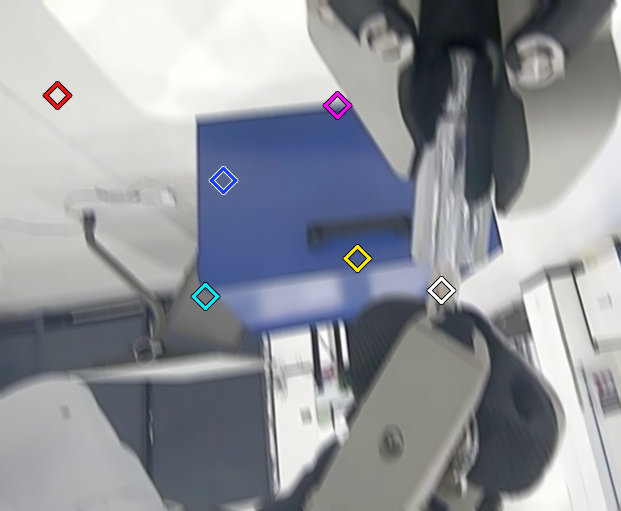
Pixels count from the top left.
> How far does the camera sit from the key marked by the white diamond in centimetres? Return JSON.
{"estimate_cm": 11.9}
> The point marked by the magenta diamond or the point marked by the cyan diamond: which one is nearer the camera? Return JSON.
{"estimate": "point marked by the magenta diamond"}
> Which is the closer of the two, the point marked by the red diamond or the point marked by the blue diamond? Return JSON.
{"estimate": "point marked by the blue diamond"}
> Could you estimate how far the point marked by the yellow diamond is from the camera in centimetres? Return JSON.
{"estimate_cm": 68.3}
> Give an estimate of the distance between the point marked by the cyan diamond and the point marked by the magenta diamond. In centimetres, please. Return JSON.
{"estimate_cm": 211.0}
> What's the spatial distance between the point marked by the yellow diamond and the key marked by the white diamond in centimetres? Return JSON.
{"estimate_cm": 56.5}
